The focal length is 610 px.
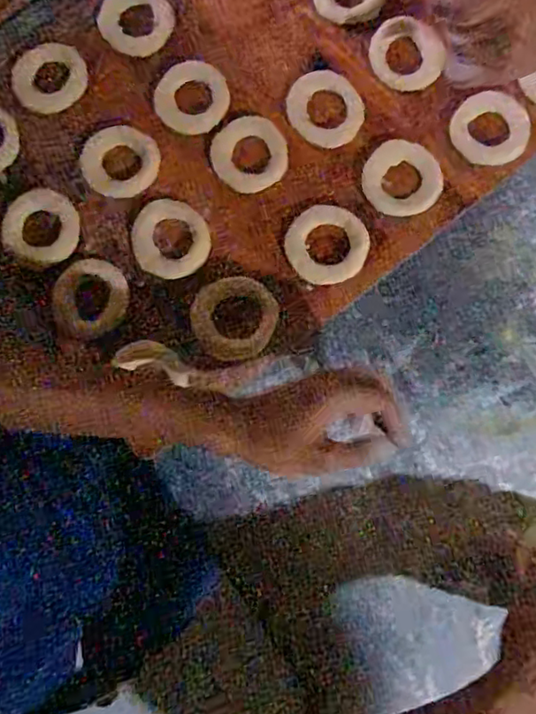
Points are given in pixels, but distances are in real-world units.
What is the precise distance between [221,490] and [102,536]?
0.106m

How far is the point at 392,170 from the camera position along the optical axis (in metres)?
0.571

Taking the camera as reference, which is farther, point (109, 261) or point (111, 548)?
point (109, 261)

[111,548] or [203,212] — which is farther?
[203,212]

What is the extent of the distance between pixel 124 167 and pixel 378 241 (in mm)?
260

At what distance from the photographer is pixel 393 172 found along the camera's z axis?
572 mm

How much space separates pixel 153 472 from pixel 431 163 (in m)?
0.387

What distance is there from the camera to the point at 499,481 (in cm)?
54.2

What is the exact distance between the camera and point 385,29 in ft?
1.894

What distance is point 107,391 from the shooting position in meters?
0.556

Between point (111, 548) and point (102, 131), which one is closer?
point (111, 548)

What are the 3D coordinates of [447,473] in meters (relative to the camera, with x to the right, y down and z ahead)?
(0.158, 0.101, 0.546)

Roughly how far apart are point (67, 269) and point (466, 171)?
1.298ft

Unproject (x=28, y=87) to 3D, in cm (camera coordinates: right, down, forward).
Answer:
(-25.2, -28.4, 61.3)

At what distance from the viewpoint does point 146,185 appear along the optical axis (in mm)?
587

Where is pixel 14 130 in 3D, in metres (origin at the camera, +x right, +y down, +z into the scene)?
(-0.262, -0.235, 0.608)

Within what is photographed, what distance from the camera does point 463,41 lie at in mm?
567

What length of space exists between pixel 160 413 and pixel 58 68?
14.85 inches

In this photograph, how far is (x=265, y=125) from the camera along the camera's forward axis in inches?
22.72

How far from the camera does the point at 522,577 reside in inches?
20.44

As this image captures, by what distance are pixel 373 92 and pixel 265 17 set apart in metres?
0.139
